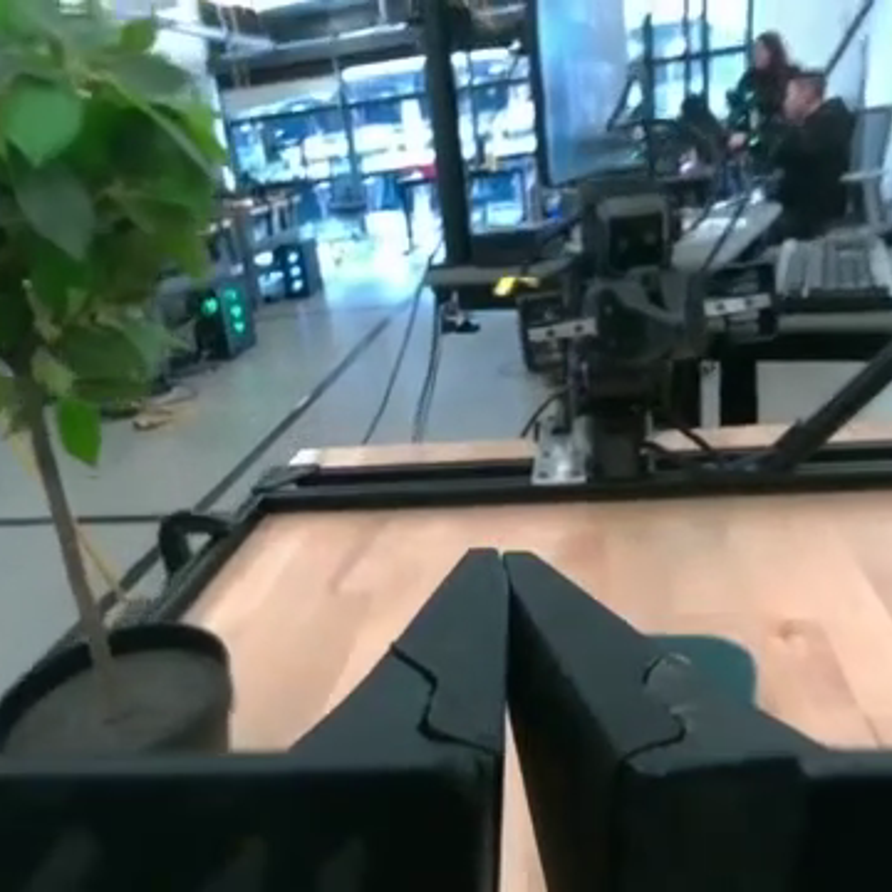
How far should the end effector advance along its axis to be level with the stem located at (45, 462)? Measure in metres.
0.245 metres
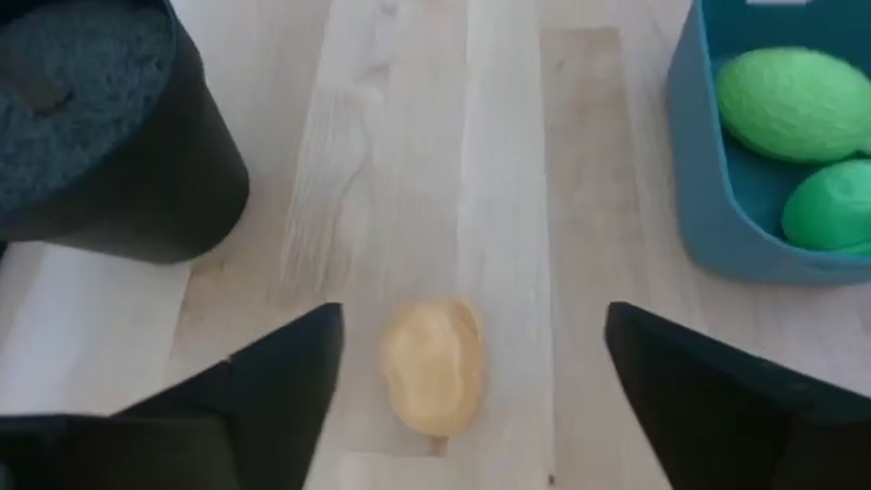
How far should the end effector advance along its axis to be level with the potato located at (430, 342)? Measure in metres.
0.057 metres
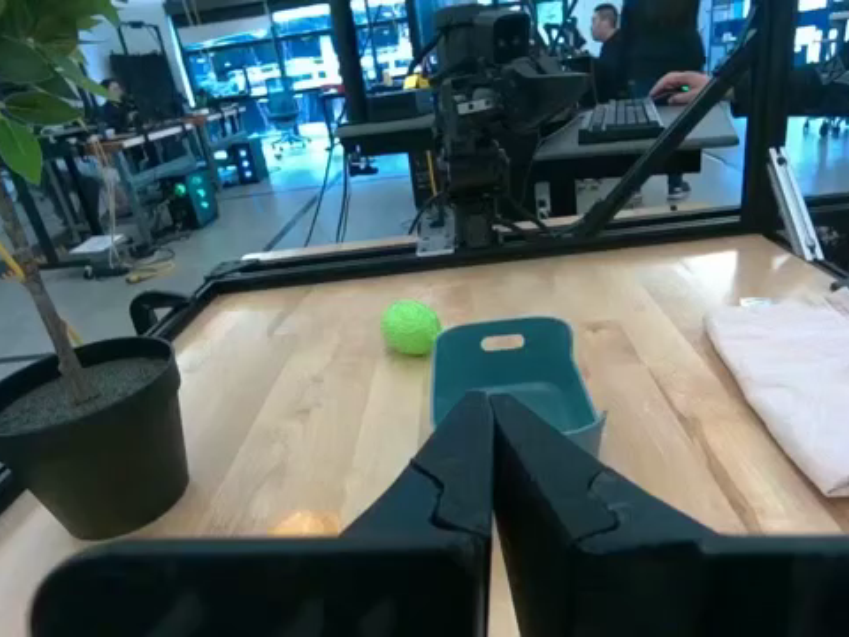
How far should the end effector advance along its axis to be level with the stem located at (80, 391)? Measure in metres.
0.231 metres
